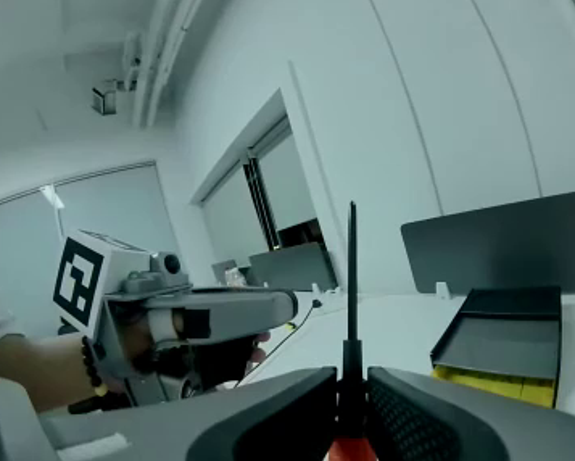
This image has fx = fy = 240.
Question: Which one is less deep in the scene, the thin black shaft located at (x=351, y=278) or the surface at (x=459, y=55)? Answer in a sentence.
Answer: Of the thin black shaft located at (x=351, y=278) and the surface at (x=459, y=55), the one in front from the camera's view is the thin black shaft located at (x=351, y=278).

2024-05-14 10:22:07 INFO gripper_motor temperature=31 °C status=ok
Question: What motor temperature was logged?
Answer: The logged motor temperature was 31 °C.

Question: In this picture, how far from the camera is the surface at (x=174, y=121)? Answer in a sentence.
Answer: The surface at (x=174, y=121) sits 2972 millimetres from the camera.

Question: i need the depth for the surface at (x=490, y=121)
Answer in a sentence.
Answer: The surface at (x=490, y=121) has a depth from the camera of 486 millimetres.

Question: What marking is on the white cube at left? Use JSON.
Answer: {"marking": "black and white square fiducial marker"}

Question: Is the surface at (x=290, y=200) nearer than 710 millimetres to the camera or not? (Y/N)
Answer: N

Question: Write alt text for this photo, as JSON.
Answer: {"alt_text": "Gripper jaws holding a thin black shaft upright in a white room, with another hand-held gripper at left"}

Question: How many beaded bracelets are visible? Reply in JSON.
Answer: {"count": 1}

